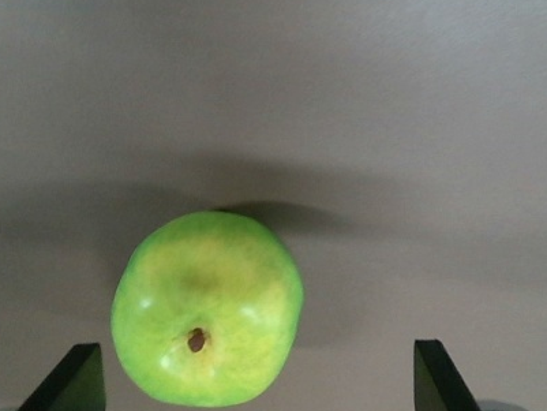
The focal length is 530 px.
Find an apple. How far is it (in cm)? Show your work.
Location: (206, 306)
Opposite edges: (182, 405), (230, 213)
Size in the image = sqrt((230 - 182)^2 + (405 - 213)^2) = 198 px
Actual size ≈ 8.0 cm
Distance = focal length * actual size / size in the image = 530 * 8.0 / 198 = 21.4 cm
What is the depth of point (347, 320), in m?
0.28
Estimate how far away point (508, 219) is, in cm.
25.6
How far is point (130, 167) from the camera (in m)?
0.25
